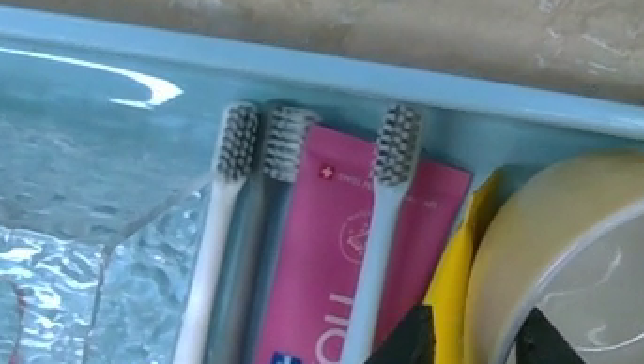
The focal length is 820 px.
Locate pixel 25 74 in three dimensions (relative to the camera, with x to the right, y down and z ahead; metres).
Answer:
(-0.077, -0.029, 0.233)

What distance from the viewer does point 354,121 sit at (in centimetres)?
22.5

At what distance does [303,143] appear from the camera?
8.47 inches

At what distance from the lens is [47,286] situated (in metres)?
0.15

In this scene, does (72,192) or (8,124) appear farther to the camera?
(8,124)

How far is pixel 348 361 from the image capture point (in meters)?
0.21

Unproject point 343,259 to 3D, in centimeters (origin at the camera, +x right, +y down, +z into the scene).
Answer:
(0.6, 1.9, 21.2)

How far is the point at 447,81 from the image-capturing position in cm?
14.3

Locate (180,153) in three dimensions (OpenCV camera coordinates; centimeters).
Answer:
(-3.7, -0.8, 23.3)

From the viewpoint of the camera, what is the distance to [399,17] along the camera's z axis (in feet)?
0.73

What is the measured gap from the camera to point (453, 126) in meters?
0.22

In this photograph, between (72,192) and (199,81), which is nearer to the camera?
(72,192)

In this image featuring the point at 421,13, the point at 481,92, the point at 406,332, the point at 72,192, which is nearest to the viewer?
the point at 406,332

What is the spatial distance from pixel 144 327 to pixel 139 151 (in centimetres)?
4.9

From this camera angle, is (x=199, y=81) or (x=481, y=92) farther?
(x=199, y=81)

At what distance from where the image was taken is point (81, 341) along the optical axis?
0.499ft

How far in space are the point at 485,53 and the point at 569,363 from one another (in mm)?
132

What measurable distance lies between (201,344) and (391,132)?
83mm

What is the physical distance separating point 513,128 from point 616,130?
0.08 meters

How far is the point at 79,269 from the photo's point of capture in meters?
0.15

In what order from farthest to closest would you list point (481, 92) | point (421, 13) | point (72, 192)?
point (421, 13)
point (72, 192)
point (481, 92)

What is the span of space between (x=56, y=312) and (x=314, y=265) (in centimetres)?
7.5

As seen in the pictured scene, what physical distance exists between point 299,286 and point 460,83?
89 mm
